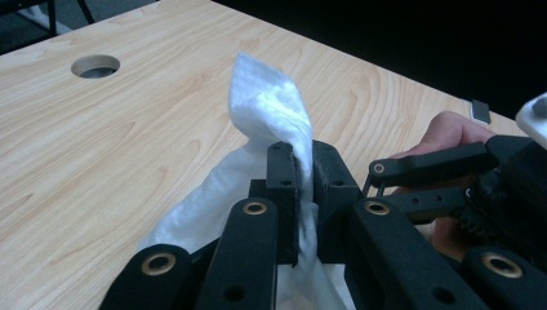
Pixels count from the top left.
Identify whichever of the point at x=483, y=189 and the point at x=89, y=17 lies farther from the camera.
A: the point at x=89, y=17
B: the point at x=483, y=189
A
Can you tell how far the point at x=83, y=97 is from the camera?
A: 43 centimeters
B: 28 centimeters
B
distance from camera to the point at x=27, y=286?
A: 17 centimeters
B: 9 centimeters
A
Is the point at x=318, y=56 or is the point at x=212, y=198 the farther one from the camera?
A: the point at x=318, y=56
B: the point at x=212, y=198
A
Please tell me the depth of the point at x=497, y=140 as seen from the camera.
A: 28 centimeters
B: 13 centimeters
B
